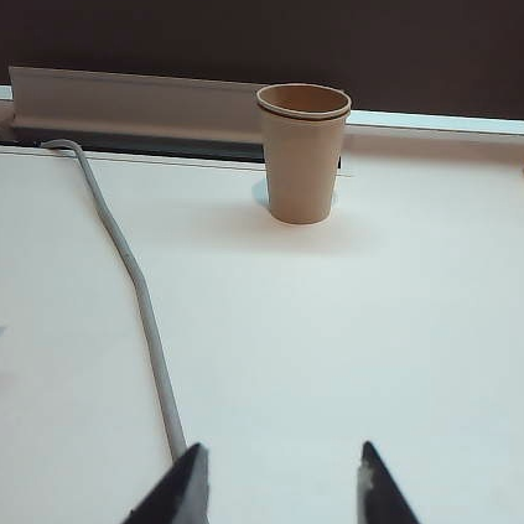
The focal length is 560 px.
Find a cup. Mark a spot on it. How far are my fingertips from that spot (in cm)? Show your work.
Where the fingertips would meet: pixel (285, 455), depth ≈ 9.6 cm
Cup: pixel (304, 114), depth ≈ 41.0 cm
Forward = object depth - fingertip depth = 41.0 - 9.6 = 31.4 cm
Right of the fingertips ≈ -1.6 cm
Down from the fingertips ≈ -12.6 cm
Total distance = √(forward² + right² + down²) = √(31.4² + (-1.6)² + (-12.6)²) = 33.9 cm
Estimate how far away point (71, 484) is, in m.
0.249
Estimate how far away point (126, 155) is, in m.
0.570
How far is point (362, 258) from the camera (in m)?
0.426
